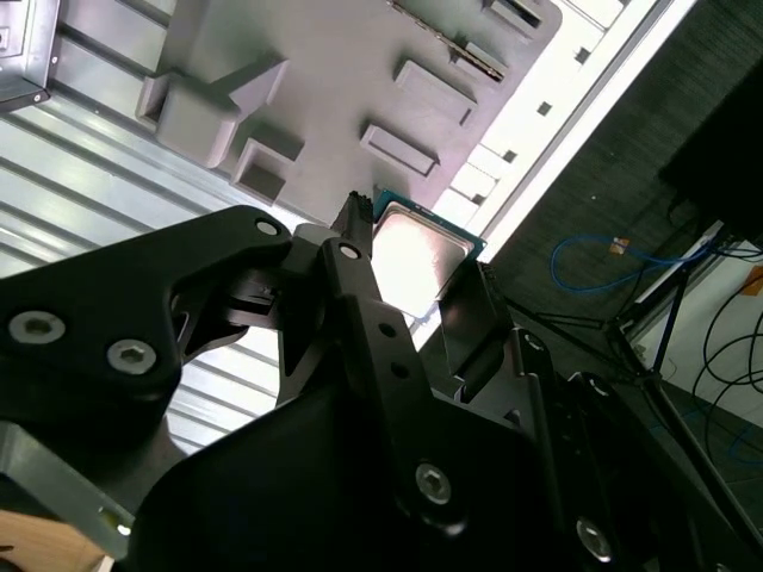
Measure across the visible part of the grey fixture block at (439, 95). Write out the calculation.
Actual span ≈ 5.5 cm
Endpoints: (400, 70), (470, 115)
Span in pixels = √((470 − 400)² + (115 − 70)²) = 83 px
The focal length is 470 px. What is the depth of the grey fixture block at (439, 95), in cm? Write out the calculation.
Depth = focal length × actual span ÷ span in pixels = 470 × 5.5 ÷ 83 = 31.1 cm
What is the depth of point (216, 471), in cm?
6.0
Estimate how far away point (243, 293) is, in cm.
10.6
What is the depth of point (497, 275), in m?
1.40
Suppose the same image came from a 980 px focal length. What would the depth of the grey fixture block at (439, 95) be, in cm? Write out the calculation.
Depth = focal length × actual span ÷ span in pixels = 980 × 5.5 ÷ 83 = 64.9 cm
